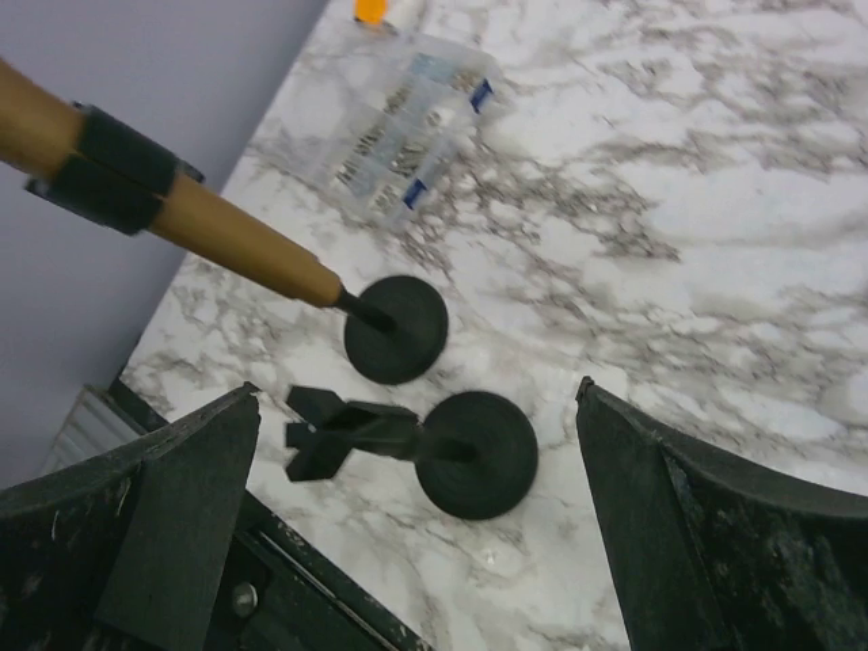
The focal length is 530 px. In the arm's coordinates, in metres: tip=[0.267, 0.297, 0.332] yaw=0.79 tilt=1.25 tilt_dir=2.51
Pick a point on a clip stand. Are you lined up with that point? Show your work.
Clip stand: pixel (475, 453)
Going straight down, the gripper lands at: (588, 475)
Gap right in the image ≈ -0.088 m
Gap up in the image ≈ 0.020 m
Image right, in the arm's axes = (cos(yaw), sin(yaw)) = (cos(0.79), sin(0.79)) = (0.704, 0.710)
Image up, in the arm's axes = (-sin(yaw), cos(yaw)) = (-0.710, 0.704)
Move = gap right * image right + gap up * image up = -0.088 * (0.704, 0.710) + 0.020 * (-0.710, 0.704) = (-0.076, -0.048) m
Target = tip + move = (0.267, 0.297) + (-0.076, -0.048) = (0.191, 0.249) m
Length of the move = sqrt((-0.076)^2 + (-0.048)^2) = 0.090 m
Lined up (within 0.02 m)? 0.090 >= 0.02, so no
